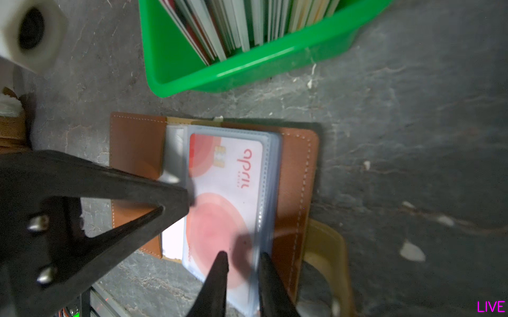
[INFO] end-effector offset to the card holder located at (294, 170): Right by 2.7 centimetres / up by 4.3 centimetres / forward by 1.5 centimetres
